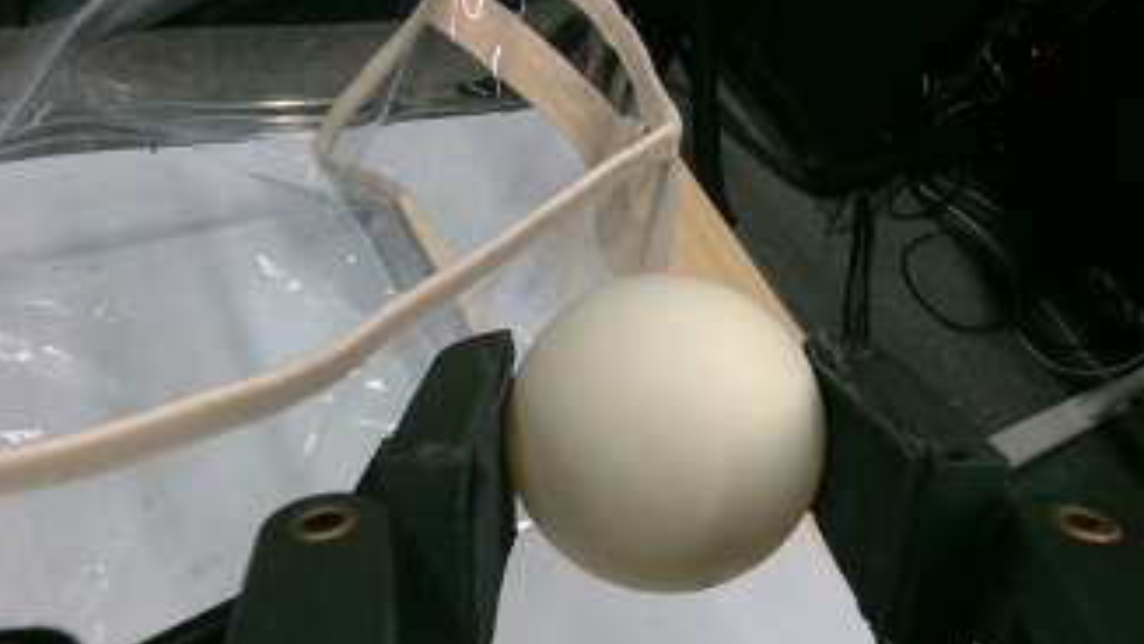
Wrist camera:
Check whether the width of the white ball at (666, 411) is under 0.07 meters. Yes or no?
Yes.
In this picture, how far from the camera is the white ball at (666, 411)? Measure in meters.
0.082
